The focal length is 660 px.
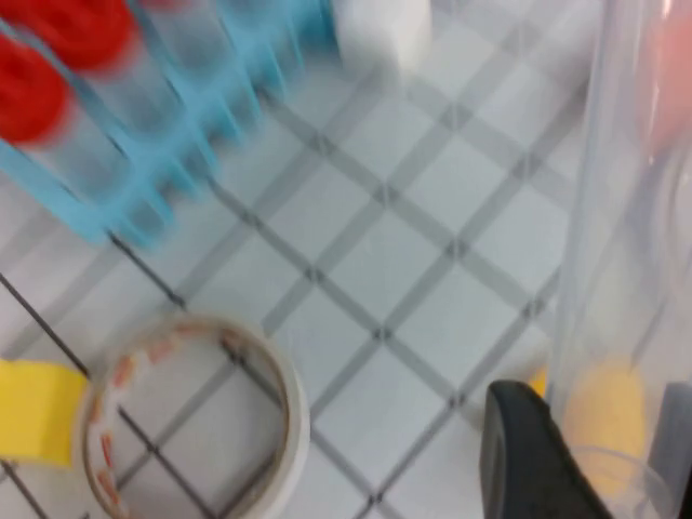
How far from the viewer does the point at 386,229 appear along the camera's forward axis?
0.292 meters

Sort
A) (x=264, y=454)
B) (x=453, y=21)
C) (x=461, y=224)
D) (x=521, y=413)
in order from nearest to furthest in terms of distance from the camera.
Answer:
(x=521, y=413), (x=264, y=454), (x=461, y=224), (x=453, y=21)

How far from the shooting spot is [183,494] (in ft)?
0.849

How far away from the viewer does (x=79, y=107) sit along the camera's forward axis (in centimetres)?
22.7

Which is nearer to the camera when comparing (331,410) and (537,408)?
(537,408)

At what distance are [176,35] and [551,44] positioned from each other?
0.173 metres

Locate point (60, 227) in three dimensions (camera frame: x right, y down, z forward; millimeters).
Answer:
(-136, -18, 313)

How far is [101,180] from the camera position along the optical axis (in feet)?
0.828

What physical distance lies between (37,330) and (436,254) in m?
0.179

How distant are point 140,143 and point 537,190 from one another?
0.168m

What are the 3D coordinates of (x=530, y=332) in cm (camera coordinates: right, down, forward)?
(7.4, 2.7, 26.7)

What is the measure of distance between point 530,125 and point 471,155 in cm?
2.9

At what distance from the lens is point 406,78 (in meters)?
0.307

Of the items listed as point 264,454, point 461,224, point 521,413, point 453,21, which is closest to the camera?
point 521,413

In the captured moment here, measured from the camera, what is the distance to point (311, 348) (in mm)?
276

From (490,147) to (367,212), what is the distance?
0.063 m

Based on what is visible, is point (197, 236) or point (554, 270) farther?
point (197, 236)

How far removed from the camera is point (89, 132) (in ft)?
0.770

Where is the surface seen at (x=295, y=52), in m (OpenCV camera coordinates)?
(-0.024, -0.099, 0.308)

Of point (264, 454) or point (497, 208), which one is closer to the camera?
point (264, 454)

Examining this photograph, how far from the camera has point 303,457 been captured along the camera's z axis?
0.254 meters

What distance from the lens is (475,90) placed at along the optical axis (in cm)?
30.9

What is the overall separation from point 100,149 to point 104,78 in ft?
0.097
